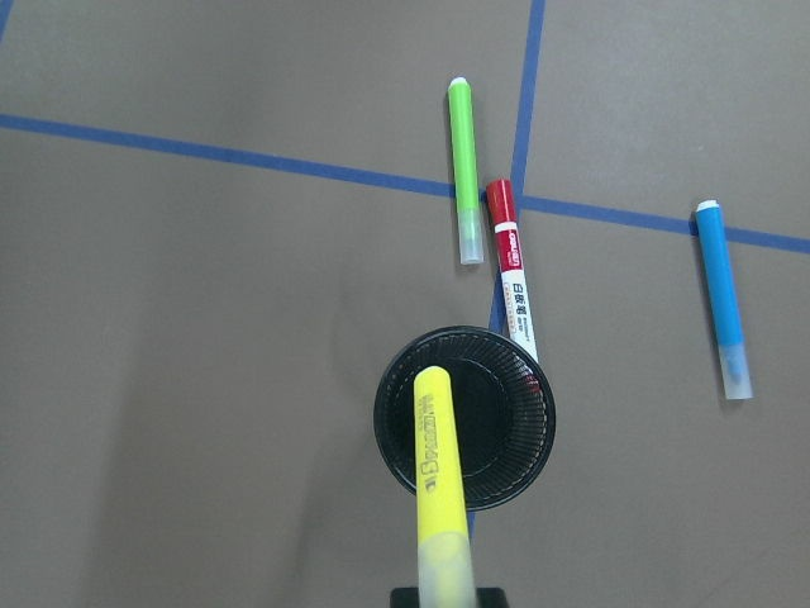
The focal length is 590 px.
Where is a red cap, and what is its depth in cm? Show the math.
Position in the image: (499, 190)
Edge pixels: (497, 180), (503, 220)
Span in the image = √((503 − 497)² + (220 − 180)²) = 40 px
True span ≈ 2.8 cm
Distance from the camera = focal length × true span ÷ span in the image = 590 × 2.8 ÷ 40 = 41.3 cm
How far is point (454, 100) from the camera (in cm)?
41.3
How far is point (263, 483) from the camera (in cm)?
38.0
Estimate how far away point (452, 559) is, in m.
0.162
